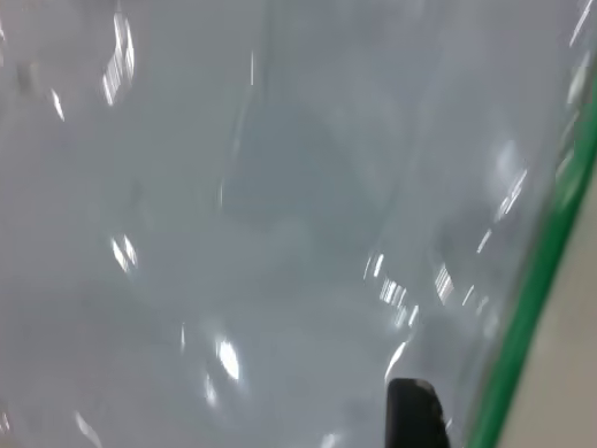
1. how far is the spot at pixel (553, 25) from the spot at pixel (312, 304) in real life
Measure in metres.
0.131
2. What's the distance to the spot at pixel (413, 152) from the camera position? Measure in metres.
0.257
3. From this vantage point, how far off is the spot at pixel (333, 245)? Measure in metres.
0.263
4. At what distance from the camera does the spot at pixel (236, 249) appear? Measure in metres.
0.269
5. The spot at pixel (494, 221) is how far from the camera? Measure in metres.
0.252
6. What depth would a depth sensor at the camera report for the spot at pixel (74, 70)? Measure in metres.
0.282
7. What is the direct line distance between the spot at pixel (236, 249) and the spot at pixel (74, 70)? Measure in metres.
0.098
